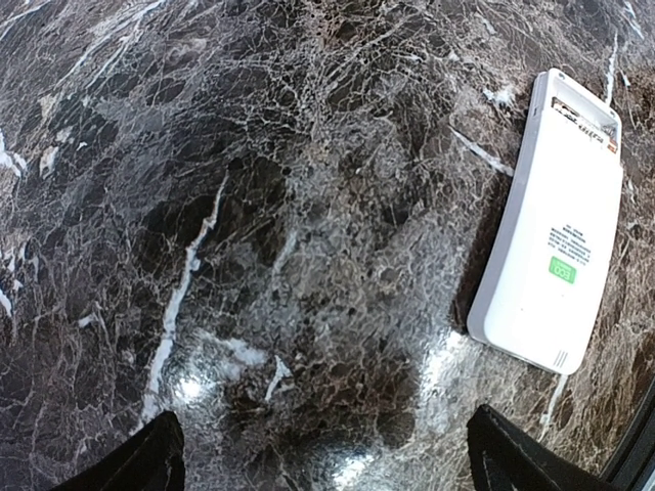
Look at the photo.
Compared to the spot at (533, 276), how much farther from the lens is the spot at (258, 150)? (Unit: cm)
2.3

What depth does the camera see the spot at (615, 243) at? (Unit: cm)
13.3

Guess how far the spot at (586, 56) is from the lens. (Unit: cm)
14.8

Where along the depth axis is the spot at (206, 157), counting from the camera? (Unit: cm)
13.5

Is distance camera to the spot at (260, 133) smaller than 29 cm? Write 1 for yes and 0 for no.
1

